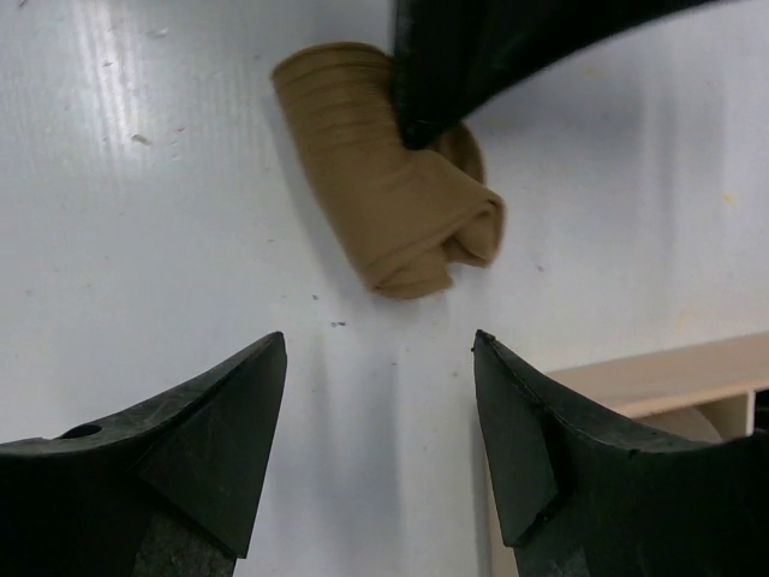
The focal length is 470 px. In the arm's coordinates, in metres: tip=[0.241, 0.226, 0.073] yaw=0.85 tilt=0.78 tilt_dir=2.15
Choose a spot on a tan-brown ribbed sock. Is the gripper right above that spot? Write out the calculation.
Tan-brown ribbed sock: at (410, 213)
Where the gripper would land: (345, 308)
Error right in the picture ≈ 0.018 m
Error up in the picture ≈ 0.041 m
Picture right, in the arm's axes = (cos(yaw), sin(yaw)) = (cos(0.85), sin(0.85)) = (0.660, 0.751)
Picture up, in the arm's axes = (-sin(yaw), cos(yaw)) = (-0.751, 0.660)
Move = error right × picture right + error up × picture up = 0.018 × (0.660, 0.751) + 0.041 × (-0.751, 0.660) = (-0.019, 0.041) m
New position = tip + move = (0.241, 0.226) + (-0.019, 0.041) = (0.222, 0.267) m
Length of the move = √((-0.019)² + 0.041²) = 0.045 m
Lined up (within 0.02 m)? 0.045 ≥ 0.02, so no
